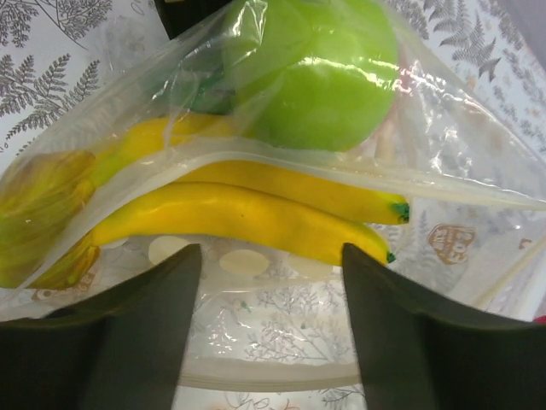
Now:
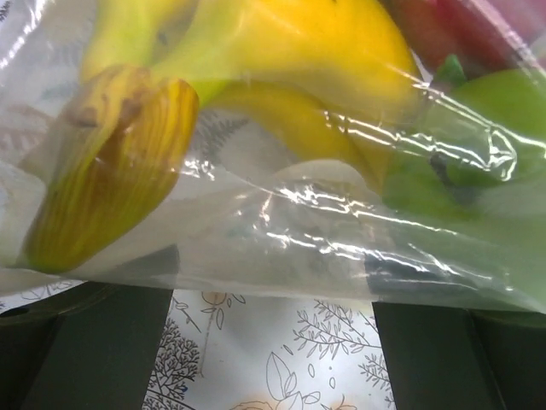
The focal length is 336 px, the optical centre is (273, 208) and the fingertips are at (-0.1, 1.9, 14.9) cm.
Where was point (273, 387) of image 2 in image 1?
[230, 398]
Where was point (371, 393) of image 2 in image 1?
[311, 397]
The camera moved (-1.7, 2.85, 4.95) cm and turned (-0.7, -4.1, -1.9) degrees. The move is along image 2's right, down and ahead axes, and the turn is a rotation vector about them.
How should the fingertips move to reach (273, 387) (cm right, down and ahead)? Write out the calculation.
Match in image 1: (230, 398)
Lens distortion: small
Without the rotation = (230, 398) rotated by (0.7, 4.1, 1.9) degrees = (248, 390)
Disparity in x = 248 - 273 = -25 px
Pixels from centre = 248 - 273 = -25 px
Depth = (focal length * move right - pixels from centre * move ahead) / disparity = (336 * (-1.7) - (-25) * 4.95) / (-25) = (-571.2 - (-123.75)) / (-25) = -447.45 / (-25) = 17.9 cm
Right of the camera = (x - centre x) * depth / focal length = (273 - 273) * 17.9 / 336 = 0.0 cm
Down from the camera = (y - centre y) * depth / focal length = (387 - 208) * 17.9 / 336 = 9.5 cm
Offset = (right, down, depth) - fingertips = (0.0, 9.5, 17.9) - (-0.1, 1.9, 14.9) = (0.1, 7.6, 3.0) cm
Is that point where the fingertips would close? no
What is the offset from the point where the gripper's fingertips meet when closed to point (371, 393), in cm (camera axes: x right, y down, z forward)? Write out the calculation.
Match in image 1: (311, 397)
Lens distortion: small
Without the rotation = (311, 397) rotated by (0.7, 4.1, 1.9) degrees = (329, 395)
Disparity in x = 329 - 371 = -42 px
Pixels from centre = 329 - 273 = 56 px
Depth = (focal length * move right - pixels from centre * move ahead) / disparity = (336 * (-1.7) - 56 * 4.95) / (-42) = (-571.2 - 277.2) / (-42) = -848.4 / (-42) = 20.2 cm
Right of the camera = (x - centre x) * depth / focal length = (371 - 273) * 20.2 / 336 = 5.9 cm
Down from the camera = (y - centre y) * depth / focal length = (393 - 208) * 20.2 / 336 = 11.1 cm
Offset = (right, down, depth) - fingertips = (5.9, 11.1, 20.2) - (-0.1, 1.9, 14.9) = (6.0, 9.2, 5.3) cm
Is that point where the fingertips would close? no
